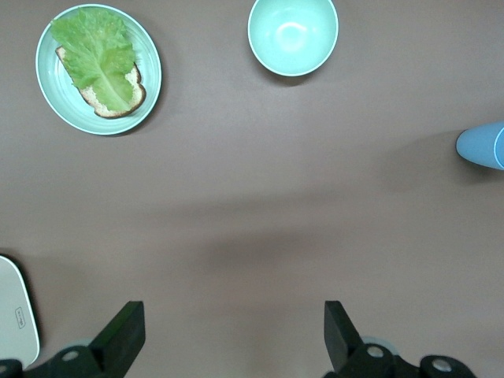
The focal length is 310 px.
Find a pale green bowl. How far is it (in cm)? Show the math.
Pixel: (293, 35)
Opposite edges: (248, 38), (337, 38)
Span in the image = 337 - 248 = 89 px
Real span: about 13.4 cm
Depth = focal length * real span / span in the image = 310 * 13.4 / 89 = 46.7 cm
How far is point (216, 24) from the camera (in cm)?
49.8
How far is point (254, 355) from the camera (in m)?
0.61
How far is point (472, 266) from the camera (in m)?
0.58
